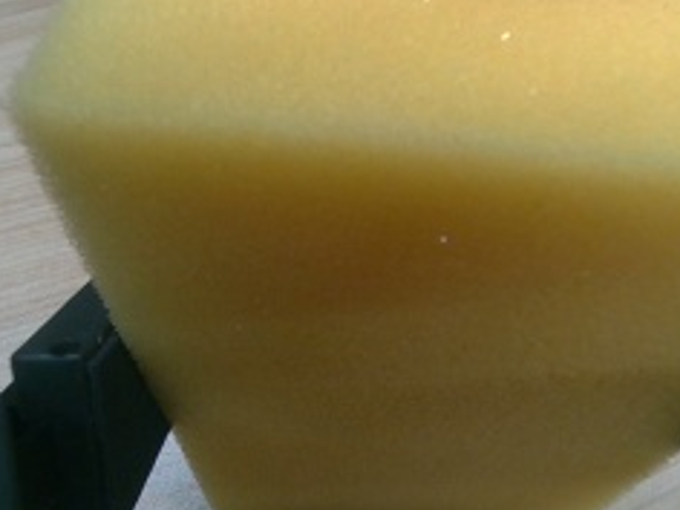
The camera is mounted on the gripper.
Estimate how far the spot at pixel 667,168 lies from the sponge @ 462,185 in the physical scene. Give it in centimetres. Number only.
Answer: 1.3
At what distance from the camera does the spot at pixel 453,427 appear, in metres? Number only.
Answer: 0.071
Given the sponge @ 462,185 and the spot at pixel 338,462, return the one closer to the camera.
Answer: sponge @ 462,185
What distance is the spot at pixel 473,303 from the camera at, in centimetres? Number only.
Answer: 5.1
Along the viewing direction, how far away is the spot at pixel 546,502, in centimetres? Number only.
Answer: 9.2
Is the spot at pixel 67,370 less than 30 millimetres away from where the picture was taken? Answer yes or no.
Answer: No
